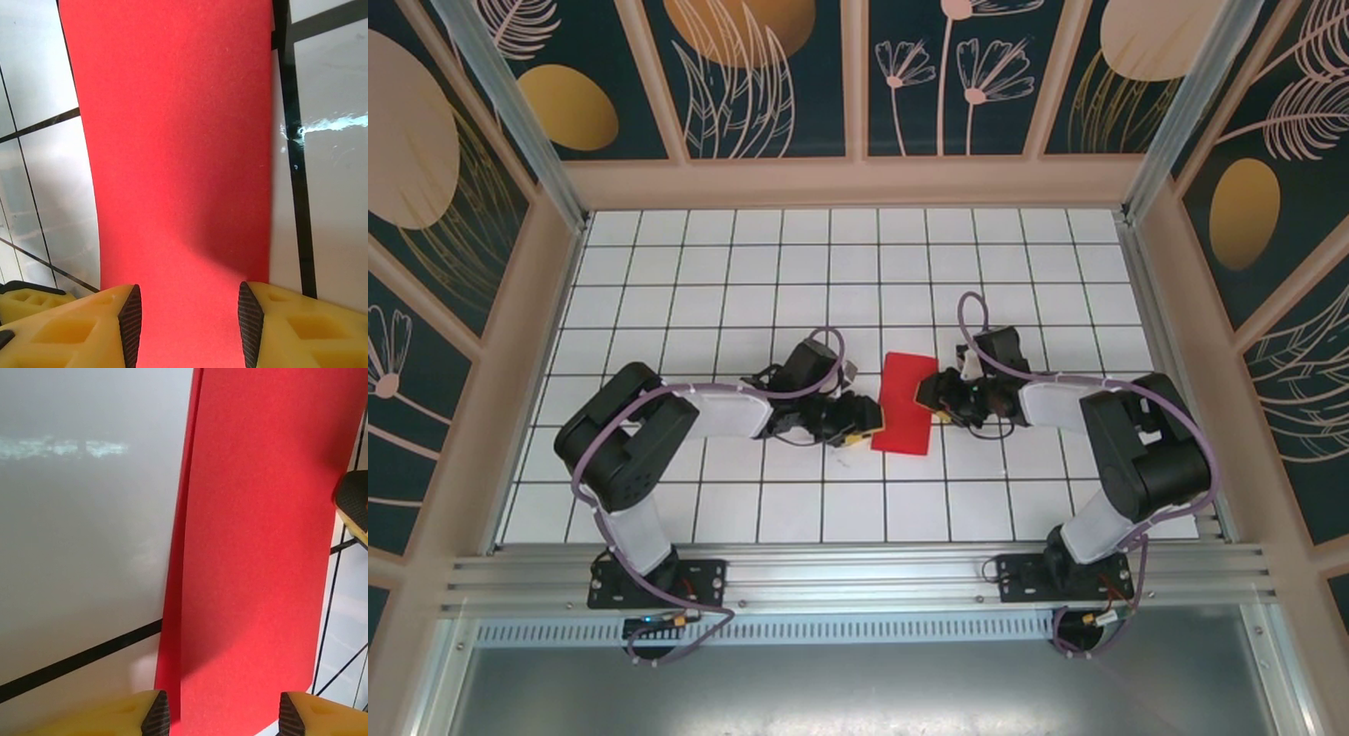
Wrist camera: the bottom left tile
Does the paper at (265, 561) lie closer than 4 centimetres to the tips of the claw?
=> no
